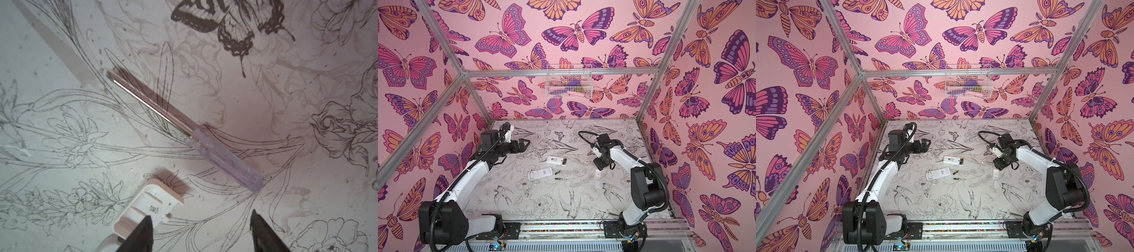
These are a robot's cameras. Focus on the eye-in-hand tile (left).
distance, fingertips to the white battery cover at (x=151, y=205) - 2.4 in.
